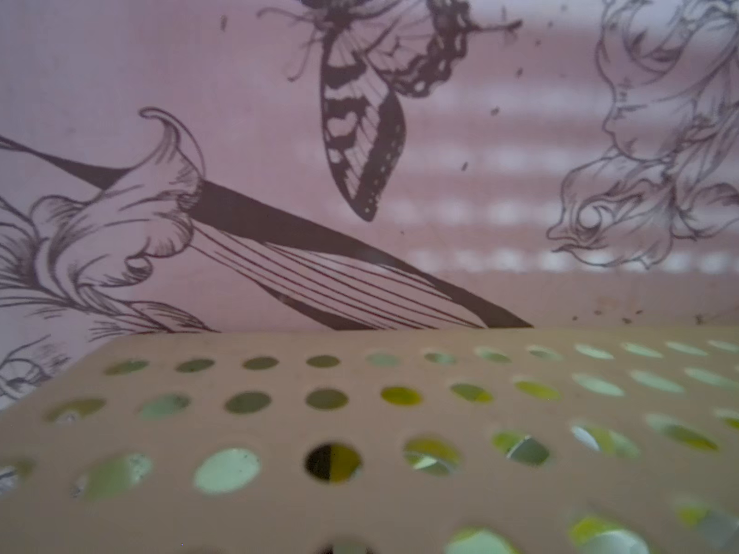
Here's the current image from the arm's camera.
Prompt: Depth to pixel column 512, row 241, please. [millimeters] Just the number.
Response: 102

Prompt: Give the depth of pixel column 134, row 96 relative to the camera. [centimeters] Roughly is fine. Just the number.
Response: 7

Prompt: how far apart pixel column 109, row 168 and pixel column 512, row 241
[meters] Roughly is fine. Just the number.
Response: 0.12

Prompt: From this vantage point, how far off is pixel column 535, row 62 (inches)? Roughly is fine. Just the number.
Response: 4

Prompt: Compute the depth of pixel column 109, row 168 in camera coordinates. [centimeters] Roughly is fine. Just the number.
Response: 8

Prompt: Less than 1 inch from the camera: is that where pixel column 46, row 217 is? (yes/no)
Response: No

